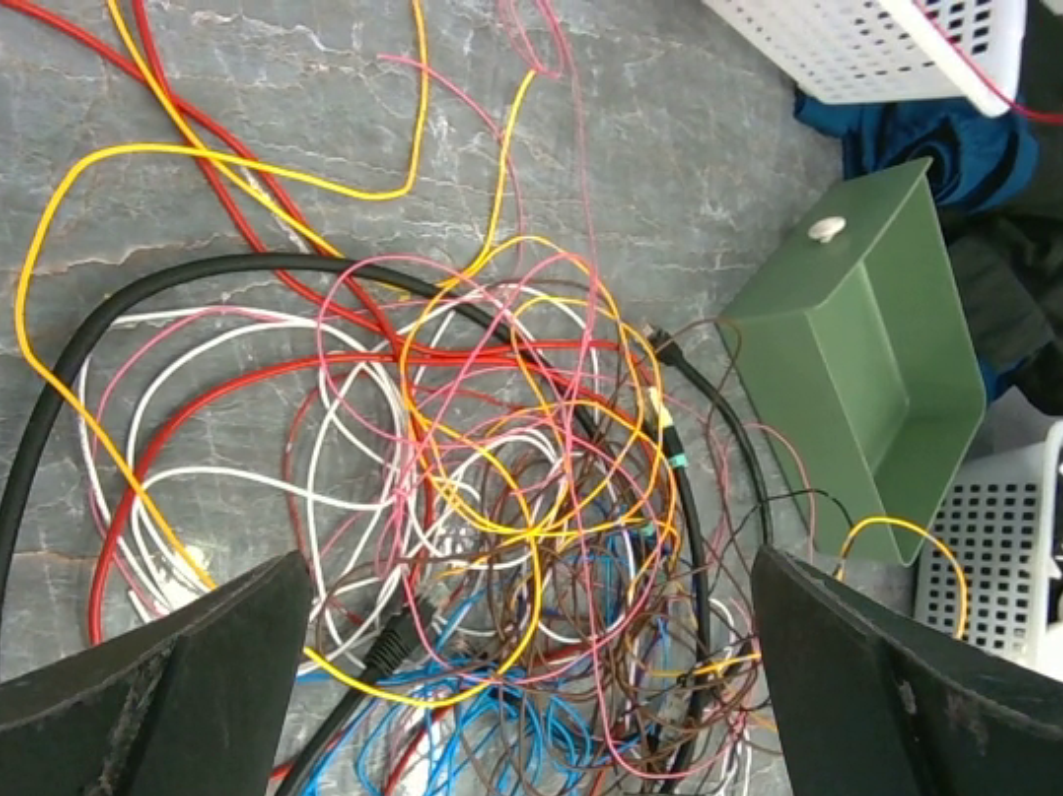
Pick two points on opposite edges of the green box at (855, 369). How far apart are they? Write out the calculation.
Physical span ~ 21.7 cm
Edge pixels: (815, 206), (891, 515)
Span in pixels = sqrt((891 - 815)**2 + (515 - 206)**2) = 318 px
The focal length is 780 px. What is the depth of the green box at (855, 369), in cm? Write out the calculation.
Depth = focal length * physical span / span in pixels = 780 * 21.7 / 318 = 53.2 cm
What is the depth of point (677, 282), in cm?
42.6
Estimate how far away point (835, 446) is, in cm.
45.2
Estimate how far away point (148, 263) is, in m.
0.248
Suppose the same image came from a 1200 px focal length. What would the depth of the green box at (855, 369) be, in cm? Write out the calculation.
Depth = focal length * physical span / span in pixels = 1200 * 21.7 / 318 = 81.9 cm
